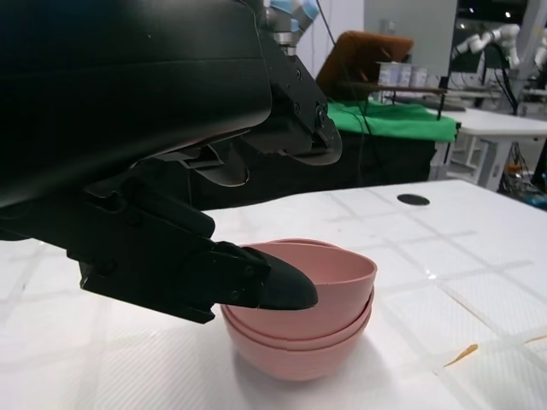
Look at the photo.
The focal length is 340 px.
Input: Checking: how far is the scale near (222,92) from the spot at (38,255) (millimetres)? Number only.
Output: not in this picture
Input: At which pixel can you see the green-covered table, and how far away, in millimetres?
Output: (402,120), 982mm
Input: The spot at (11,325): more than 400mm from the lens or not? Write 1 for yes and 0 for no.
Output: 0
